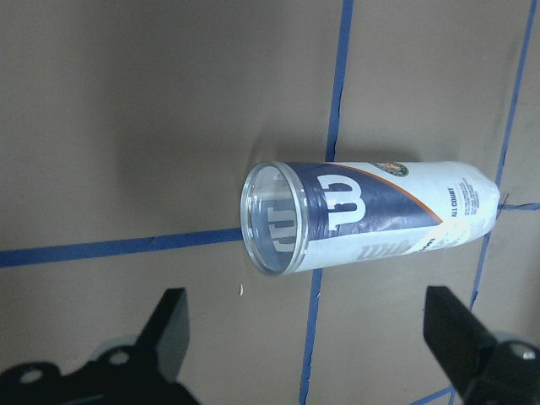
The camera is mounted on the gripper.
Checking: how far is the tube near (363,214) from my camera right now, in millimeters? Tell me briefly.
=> Seen from the camera, the tube near (363,214) lies at a depth of 248 millimeters.
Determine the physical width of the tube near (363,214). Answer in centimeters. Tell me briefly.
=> The tube near (363,214) has a width of 6.5 centimeters.
